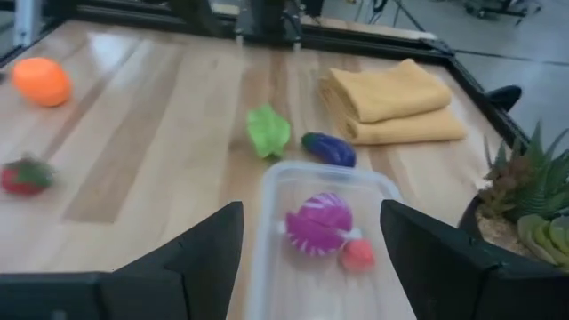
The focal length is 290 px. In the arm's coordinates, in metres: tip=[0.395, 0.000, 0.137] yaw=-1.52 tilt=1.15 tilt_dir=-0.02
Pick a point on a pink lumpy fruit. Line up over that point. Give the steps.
Pink lumpy fruit: at (316, 226)
Going straight down, the gripper lands: below the picture
Gap right in the picture ≈ 0.035 m
Gap up in the picture ≈ 0.069 m
Picture right, in the arm's axes = (cos(yaw), sin(yaw)) = (cos(-1.52), sin(-1.52)) = (0.051, -0.999)
Picture up, in the arm's axes = (-sin(yaw), cos(yaw)) = (0.999, 0.051)
Move = gap right × picture right + gap up × picture up = 0.035 × (0.051, -0.999) + 0.069 × (0.999, 0.051) = (0.071, -0.031) m
New position = tip + move = (0.395, 0.000) + (0.071, -0.031) = (0.466, -0.031) m
Distance to move = √(0.071² + (-0.031)²) = 0.077 m
Lined up before the move (within 0.02 m)? 0.077 ≥ 0.02, so no
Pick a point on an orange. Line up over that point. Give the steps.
Orange: at (40, 79)
Going straight down, the gripper lands: below the picture
Gap right in the picture ≈ -0.277 m
Gap up in the picture ≈ 0.232 m
Picture right, in the arm's axes = (cos(yaw), sin(yaw)) = (cos(-1.52), sin(-1.52)) = (0.051, -0.999)
Picture up, in the arm's axes = (-sin(yaw), cos(yaw)) = (0.999, 0.051)
Move = gap right × picture right + gap up × picture up = -0.277 × (0.051, -0.999) + 0.232 × (0.999, 0.051) = (0.218, 0.289) m
New position = tip + move = (0.395, 0.000) + (0.218, 0.289) = (0.613, 0.289) m
Distance to move = √(0.218² + 0.289²) = 0.362 m
Lined up before the move (within 0.02 m)? 0.362 ≥ 0.02, so no
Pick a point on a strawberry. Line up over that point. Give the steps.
Strawberry: at (27, 176)
Going straight down, the gripper lands: below the picture
Gap right in the picture ≈ -0.220 m
Gap up in the picture ≈ 0.103 m
Picture right, in the arm's axes = (cos(yaw), sin(yaw)) = (cos(-1.52), sin(-1.52)) = (0.051, -0.999)
Picture up, in the arm's axes = (-sin(yaw), cos(yaw)) = (0.999, 0.051)
Move = gap right × picture right + gap up × picture up = -0.220 × (0.051, -0.999) + 0.103 × (0.999, 0.051) = (0.092, 0.225) m
New position = tip + move = (0.395, 0.000) + (0.092, 0.225) = (0.487, 0.225) m
Distance to move = √(0.092² + 0.225²) = 0.243 m
Lined up before the move (within 0.02 m)? 0.243 ≥ 0.02, so no
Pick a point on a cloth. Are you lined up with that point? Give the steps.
Cloth: at (397, 92)
Going straight down, the gripper lands: below the picture
Gap right in the picture ≈ 0.170 m
Gap up in the picture ≈ 0.303 m
Picture right, in the arm's axes = (cos(yaw), sin(yaw)) = (cos(-1.52), sin(-1.52)) = (0.051, -0.999)
Picture up, in the arm's axes = (-sin(yaw), cos(yaw)) = (0.999, 0.051)
Move = gap right × picture right + gap up × picture up = 0.170 × (0.051, -0.999) + 0.303 × (0.999, 0.051) = (0.311, -0.154) m
New position = tip + move = (0.395, 0.000) + (0.311, -0.154) = (0.706, -0.154) m
Distance to move = √(0.311² + (-0.154)²) = 0.347 m
Lined up (within 0.02 m)? 0.347 ≥ 0.02, so no
